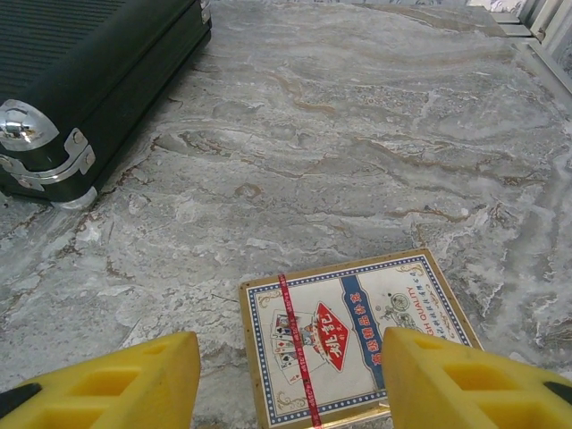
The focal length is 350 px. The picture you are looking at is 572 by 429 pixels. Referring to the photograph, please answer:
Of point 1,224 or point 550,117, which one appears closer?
point 1,224

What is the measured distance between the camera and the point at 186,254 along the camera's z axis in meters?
0.18

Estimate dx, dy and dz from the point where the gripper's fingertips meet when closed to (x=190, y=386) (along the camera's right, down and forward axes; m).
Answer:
(-0.026, 0.009, -0.004)

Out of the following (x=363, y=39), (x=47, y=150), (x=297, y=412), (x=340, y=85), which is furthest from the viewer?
(x=363, y=39)

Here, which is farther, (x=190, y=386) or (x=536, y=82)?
(x=536, y=82)

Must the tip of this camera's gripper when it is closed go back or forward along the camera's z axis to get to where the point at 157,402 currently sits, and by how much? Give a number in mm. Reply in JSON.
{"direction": "back", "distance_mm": 25}

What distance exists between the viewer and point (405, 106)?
0.26m

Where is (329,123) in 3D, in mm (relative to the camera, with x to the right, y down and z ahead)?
(29, -63, 242)

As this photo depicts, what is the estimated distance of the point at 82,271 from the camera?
0.558 ft

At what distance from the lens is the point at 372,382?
0.12 metres

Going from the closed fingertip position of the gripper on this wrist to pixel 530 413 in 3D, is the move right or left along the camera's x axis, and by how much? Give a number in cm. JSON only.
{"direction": "right", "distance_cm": 4.0}

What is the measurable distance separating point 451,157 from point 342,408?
0.560 ft

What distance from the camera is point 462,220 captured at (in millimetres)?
193

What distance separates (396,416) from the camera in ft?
0.28

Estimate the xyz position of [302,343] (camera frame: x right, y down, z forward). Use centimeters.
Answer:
(0.6, 4.9, 13.2)

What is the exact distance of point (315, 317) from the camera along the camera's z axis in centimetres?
13.9

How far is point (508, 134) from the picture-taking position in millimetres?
239

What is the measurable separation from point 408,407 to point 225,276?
110 millimetres

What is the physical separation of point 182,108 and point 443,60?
0.22 meters

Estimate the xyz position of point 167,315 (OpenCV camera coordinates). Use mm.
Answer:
(-54, 45, 157)

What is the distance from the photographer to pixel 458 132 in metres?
0.24

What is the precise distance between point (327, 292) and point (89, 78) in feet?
0.50

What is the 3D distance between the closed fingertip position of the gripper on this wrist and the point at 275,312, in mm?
47

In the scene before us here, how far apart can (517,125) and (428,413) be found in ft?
0.81

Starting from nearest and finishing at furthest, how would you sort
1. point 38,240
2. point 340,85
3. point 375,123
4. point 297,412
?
1. point 297,412
2. point 38,240
3. point 375,123
4. point 340,85

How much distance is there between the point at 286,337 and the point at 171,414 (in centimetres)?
6.4

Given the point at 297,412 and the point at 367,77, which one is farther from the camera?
the point at 367,77
